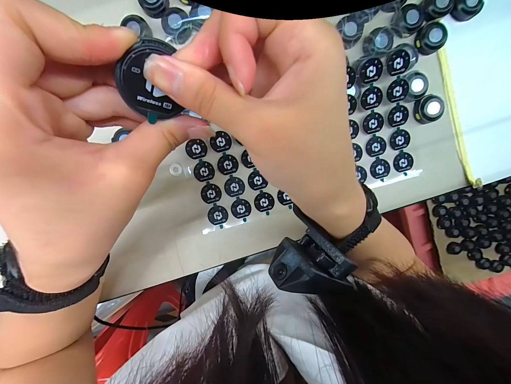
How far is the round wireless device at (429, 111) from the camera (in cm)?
24.8
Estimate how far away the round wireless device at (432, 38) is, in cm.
24.0
